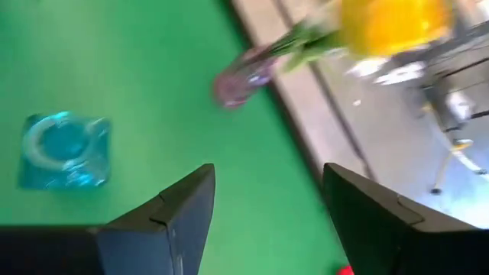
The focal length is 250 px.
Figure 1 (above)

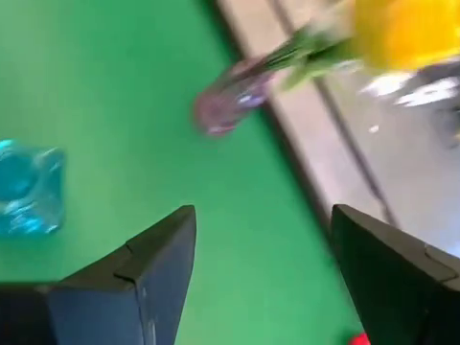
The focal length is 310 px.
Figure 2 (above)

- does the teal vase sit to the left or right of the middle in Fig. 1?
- left
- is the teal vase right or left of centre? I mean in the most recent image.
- left
